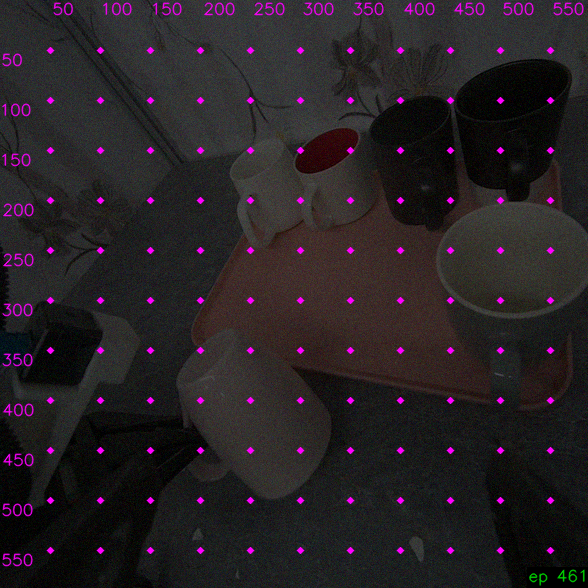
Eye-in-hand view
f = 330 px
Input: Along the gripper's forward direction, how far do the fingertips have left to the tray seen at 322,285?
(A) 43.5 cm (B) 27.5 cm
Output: B
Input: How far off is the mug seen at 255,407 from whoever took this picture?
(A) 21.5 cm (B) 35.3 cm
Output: A
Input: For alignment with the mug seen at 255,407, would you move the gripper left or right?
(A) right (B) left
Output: B
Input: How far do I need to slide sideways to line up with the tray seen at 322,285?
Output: right by 0.6 cm
